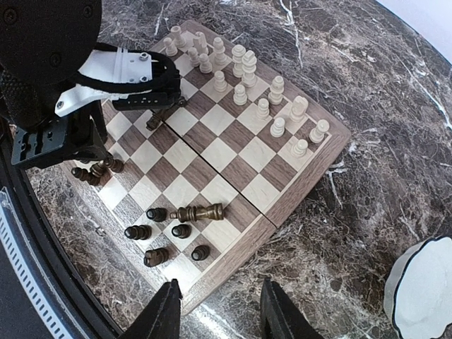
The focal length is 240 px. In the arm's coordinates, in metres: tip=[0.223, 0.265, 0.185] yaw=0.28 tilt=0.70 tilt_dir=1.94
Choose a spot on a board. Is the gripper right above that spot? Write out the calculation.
Board: pixel (210, 153)
Going straight down, the gripper lands at: (232, 256)
Gap right in the image ≈ -0.022 m
Gap up in the image ≈ 0.110 m
Image right, in the arm's axes = (cos(yaw), sin(yaw)) = (cos(0.28), sin(0.28)) = (0.961, 0.276)
Image up, in the arm's axes = (-sin(yaw), cos(yaw)) = (-0.276, 0.961)
Move = gap right × image right + gap up × image up = -0.022 × (0.961, 0.276) + 0.110 × (-0.276, 0.961) = (-0.052, 0.100) m
Target = tip + move = (0.223, 0.265) + (-0.052, 0.100) = (0.171, 0.365) m
Length of the move = √((-0.052)² + 0.100²) = 0.113 m
Lined up (within 0.02 m)? 0.113 ≥ 0.02, so no
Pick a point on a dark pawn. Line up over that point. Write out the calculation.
Dark pawn: pixel (142, 232)
Going straight down, the gripper lands at: (232, 256)
Gap right in the image ≈ -0.090 m
Gap up in the image ≈ 0.024 m
Image right, in the arm's axes = (cos(yaw), sin(yaw)) = (cos(0.28), sin(0.28)) = (0.961, 0.276)
Image up, in the arm's axes = (-sin(yaw), cos(yaw)) = (-0.276, 0.961)
Move = gap right × image right + gap up × image up = -0.090 × (0.961, 0.276) + 0.024 × (-0.276, 0.961) = (-0.093, -0.002) m
Target = tip + move = (0.223, 0.265) + (-0.093, -0.002) = (0.130, 0.263) m
Length of the move = √((-0.093)² + (-0.002)²) = 0.093 m
Lined up already (within 0.02 m)? 0.093 ≥ 0.02, so no
